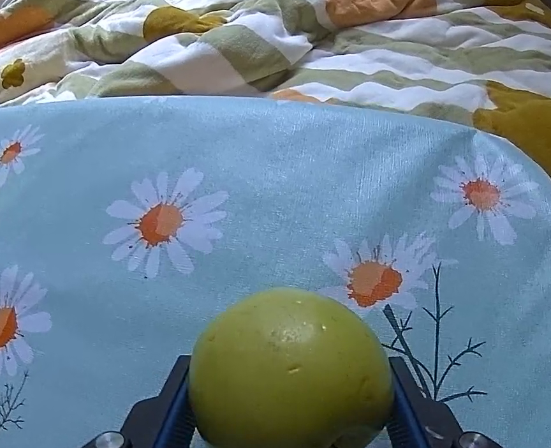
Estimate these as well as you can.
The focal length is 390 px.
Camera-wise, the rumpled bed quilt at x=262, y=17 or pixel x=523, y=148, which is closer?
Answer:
It's pixel x=523, y=148.
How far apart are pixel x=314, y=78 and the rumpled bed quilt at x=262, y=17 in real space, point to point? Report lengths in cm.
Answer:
approx 13.2 cm
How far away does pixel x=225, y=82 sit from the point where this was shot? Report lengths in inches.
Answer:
It's about 19.1 in away.
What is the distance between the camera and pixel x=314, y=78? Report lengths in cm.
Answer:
Somewhere near 52.4 cm.
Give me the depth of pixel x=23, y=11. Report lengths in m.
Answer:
0.666 m or so.
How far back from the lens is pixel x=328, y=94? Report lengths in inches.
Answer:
It's roughly 18.3 in from the lens.
